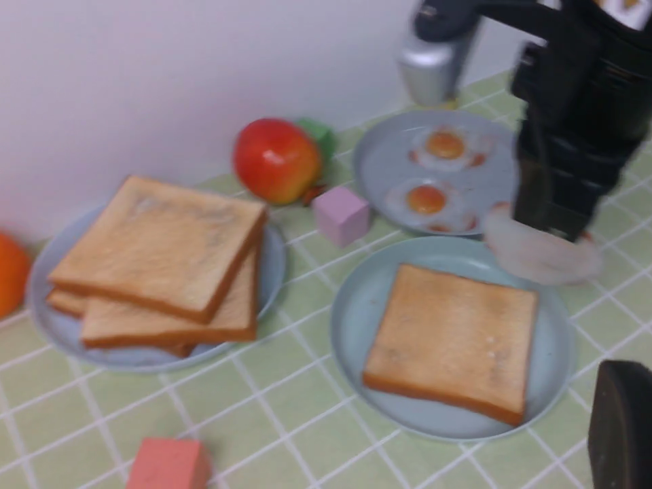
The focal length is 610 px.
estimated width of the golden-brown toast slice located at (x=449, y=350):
4.3 in
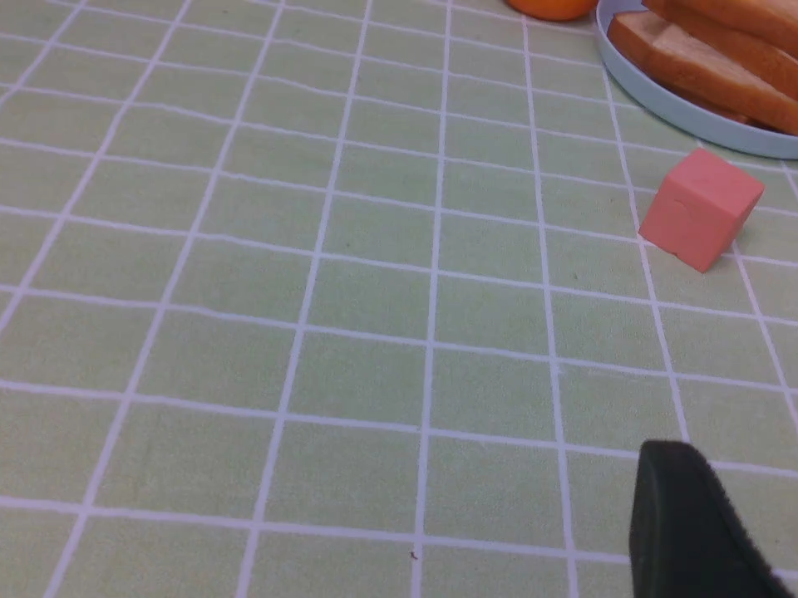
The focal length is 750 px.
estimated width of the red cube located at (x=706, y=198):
1.5 in
